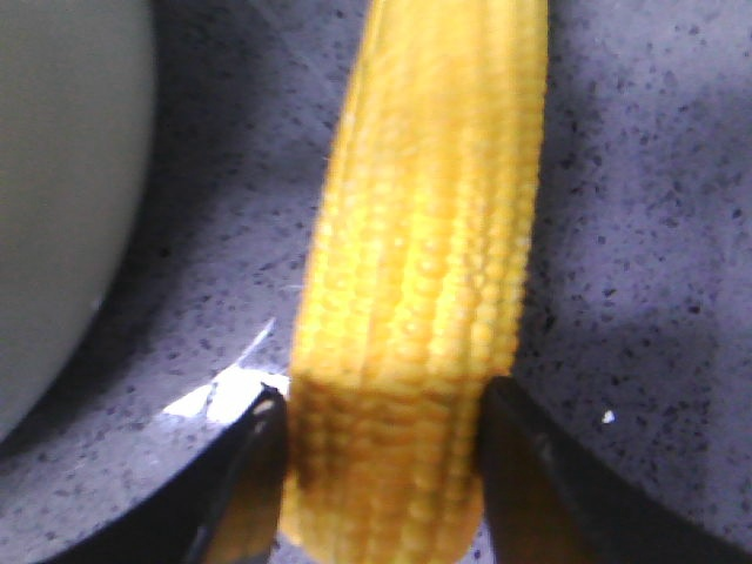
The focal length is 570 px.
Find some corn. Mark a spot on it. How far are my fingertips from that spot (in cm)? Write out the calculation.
Where the fingertips would meet: pixel (383, 426), depth ≈ 11.7 cm
Corn: pixel (408, 317), depth ≈ 11.4 cm
Ahead = object depth − fingertip depth = 11.4 − 11.7 = -0.3 cm
Right of the fingertips ≈ 0.5 cm
Down from the fingertips ≈ -2.2 cm
Total distance = √(ahead² + right² + down²) = √((-0.3)² + 0.5² + (-2.2)²) = 2.3 cm
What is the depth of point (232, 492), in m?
0.079
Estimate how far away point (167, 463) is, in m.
0.171
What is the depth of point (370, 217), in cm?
11.9
